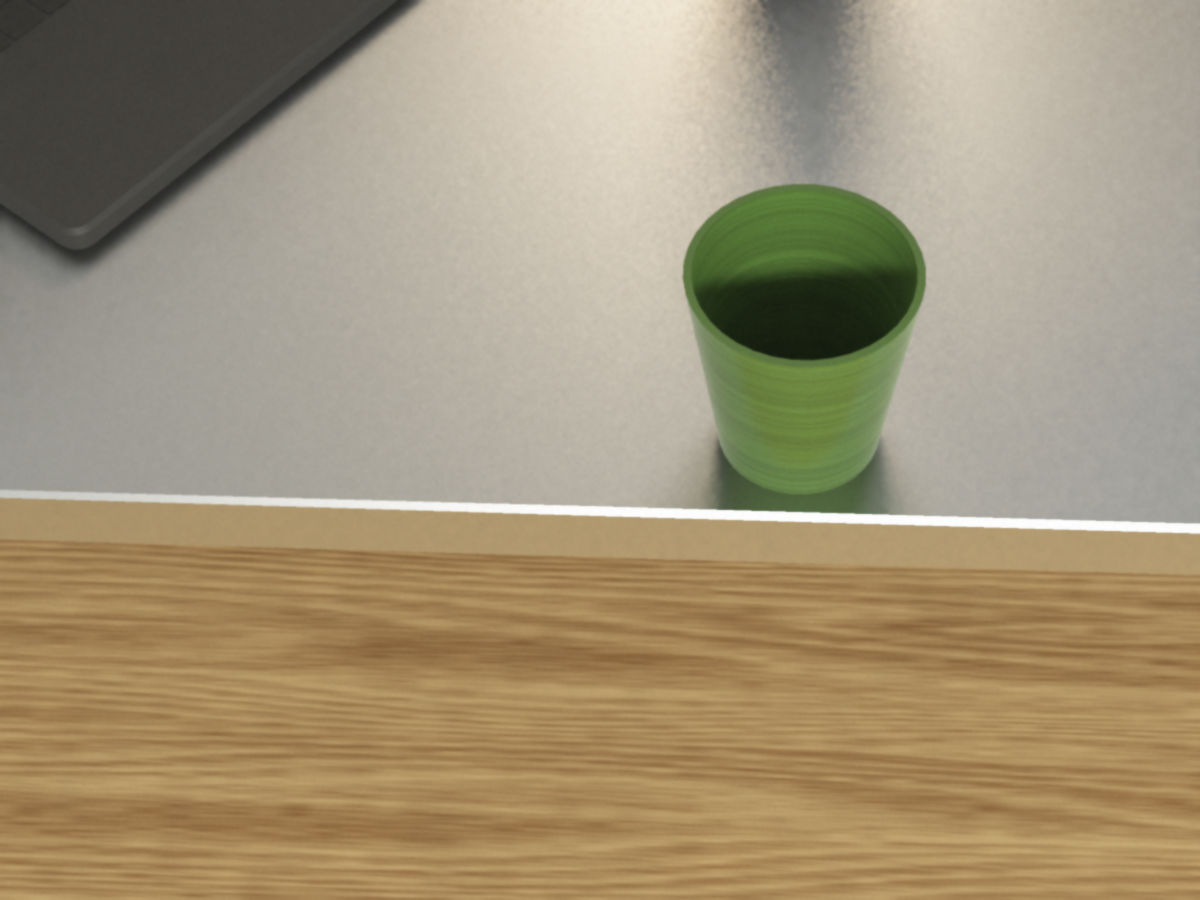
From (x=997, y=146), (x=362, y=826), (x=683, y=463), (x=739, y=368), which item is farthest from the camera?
(x=362, y=826)

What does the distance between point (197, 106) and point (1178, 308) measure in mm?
392

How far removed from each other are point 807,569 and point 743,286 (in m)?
1.072

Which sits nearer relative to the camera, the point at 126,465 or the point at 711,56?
the point at 126,465

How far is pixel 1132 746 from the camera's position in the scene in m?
2.140

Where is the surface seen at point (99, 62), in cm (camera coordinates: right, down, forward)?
(-20.1, -15.6, 130.9)

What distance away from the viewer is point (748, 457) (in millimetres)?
1170

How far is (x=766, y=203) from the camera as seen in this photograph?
1156 mm

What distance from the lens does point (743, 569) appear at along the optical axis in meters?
2.236

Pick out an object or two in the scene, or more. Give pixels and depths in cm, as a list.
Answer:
- cup (802, 306): 119.1 cm

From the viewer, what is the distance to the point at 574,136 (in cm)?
129.3

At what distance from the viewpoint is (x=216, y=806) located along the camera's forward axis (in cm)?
212.9

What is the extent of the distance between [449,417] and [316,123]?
162 mm

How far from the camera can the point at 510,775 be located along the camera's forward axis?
2138 millimetres

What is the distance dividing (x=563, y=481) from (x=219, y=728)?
3.359 ft

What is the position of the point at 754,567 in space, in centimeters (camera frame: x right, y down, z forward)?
(10.6, 8.1, 223.7)

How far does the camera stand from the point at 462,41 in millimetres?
1328

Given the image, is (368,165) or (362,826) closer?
(368,165)
